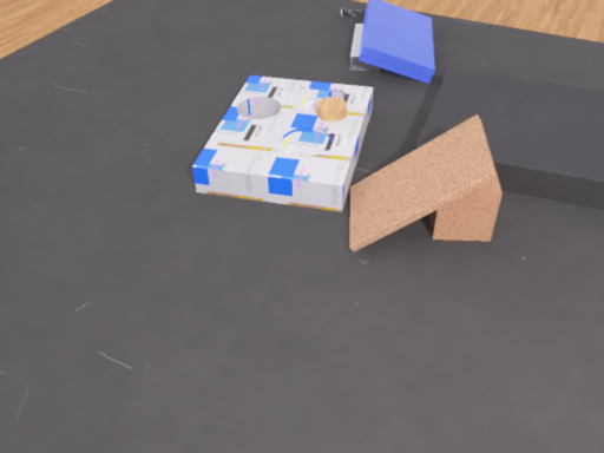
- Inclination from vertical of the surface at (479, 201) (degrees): 0
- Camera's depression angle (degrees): 41
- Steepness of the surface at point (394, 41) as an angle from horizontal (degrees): 17
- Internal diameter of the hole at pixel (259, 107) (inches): 1.7
